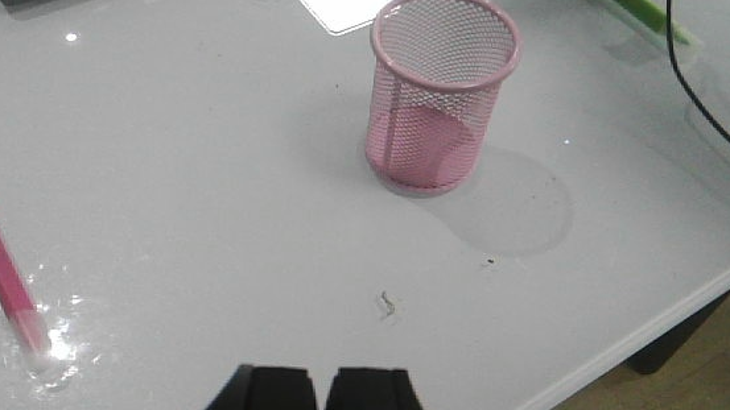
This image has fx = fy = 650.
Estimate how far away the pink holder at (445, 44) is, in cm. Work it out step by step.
Physical size ≈ 7.2 cm
Opposite edges: (374, 89), (495, 95)
Apparent size = √((495 - 374)² + (95 - 89)²) = 121 px
Distance = focal length · physical size / apparent size = 650 · 7.2 / 121 = 38.7 cm
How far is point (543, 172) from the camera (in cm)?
46.2
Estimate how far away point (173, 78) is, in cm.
50.1
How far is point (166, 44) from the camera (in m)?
0.521
